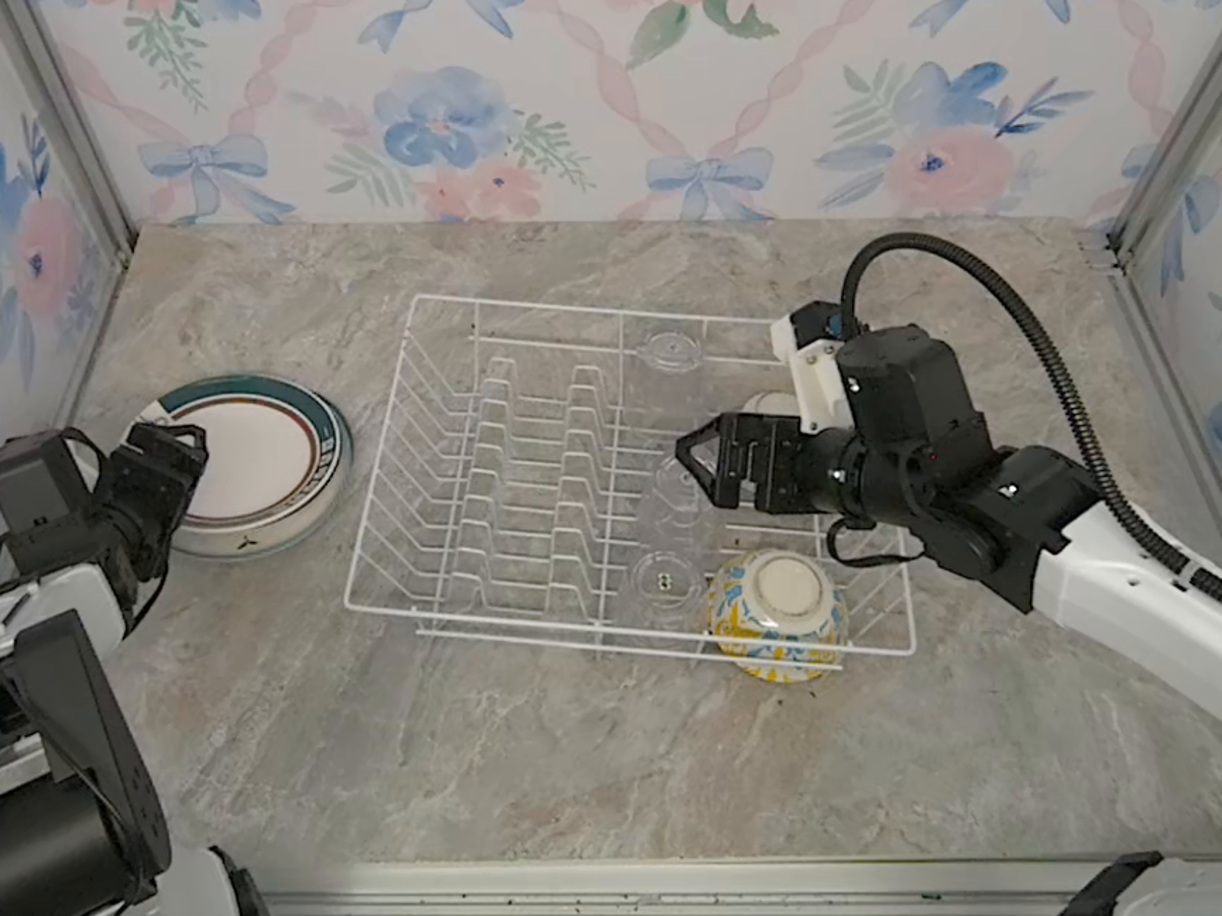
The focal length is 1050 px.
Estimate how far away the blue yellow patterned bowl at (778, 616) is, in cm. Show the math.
Edge pixels: (778, 546), (778, 686)
Physical size ≈ 11.3 cm
Size in pixels = 686 - 546 = 140 px
Depth = focal length × physical size / size in pixels = 1050 × 11.3 / 140 = 84.8 cm
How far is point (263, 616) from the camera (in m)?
0.94
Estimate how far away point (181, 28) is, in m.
1.05
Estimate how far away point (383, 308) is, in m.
1.17
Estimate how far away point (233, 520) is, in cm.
92.0
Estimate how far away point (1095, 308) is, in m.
1.17
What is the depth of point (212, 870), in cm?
65.8
